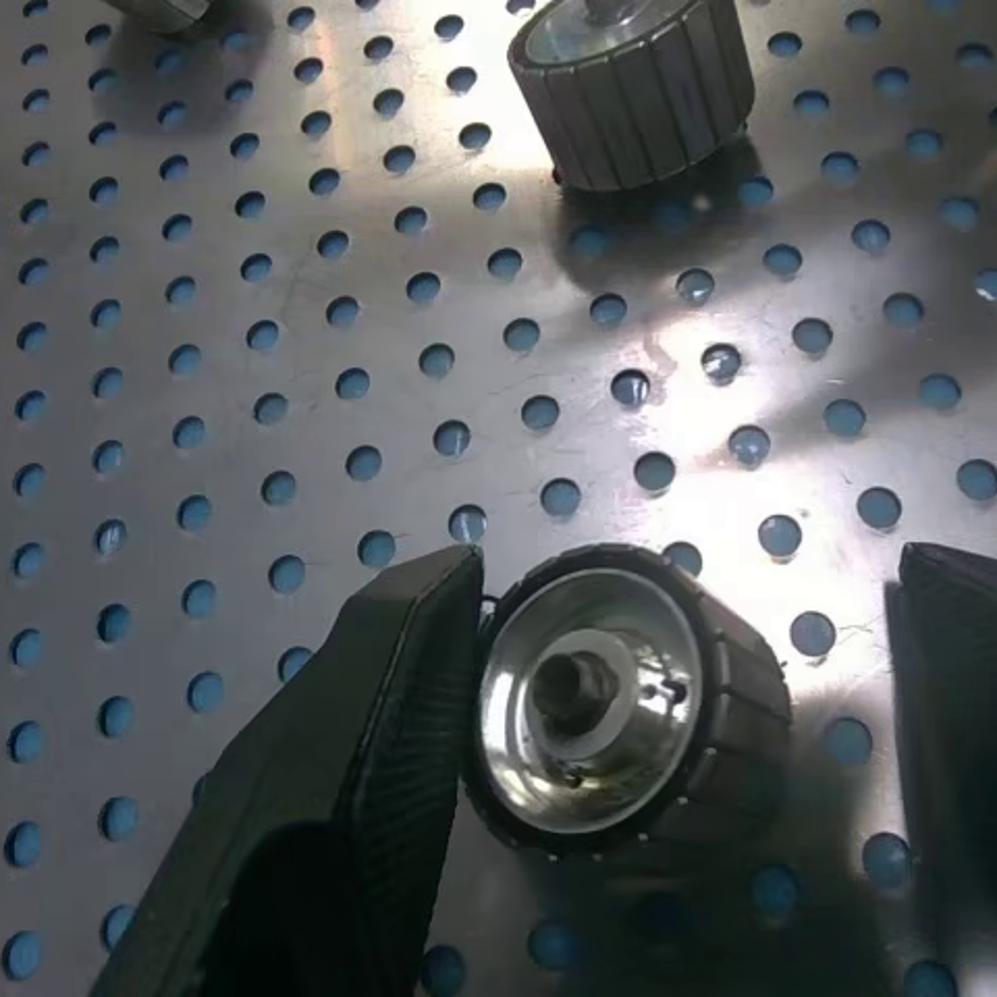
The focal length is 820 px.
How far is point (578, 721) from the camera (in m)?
0.085
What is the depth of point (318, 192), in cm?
15.5
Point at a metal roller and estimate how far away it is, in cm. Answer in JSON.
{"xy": [638, 88], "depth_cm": 11.9}
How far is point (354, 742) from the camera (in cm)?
6.5
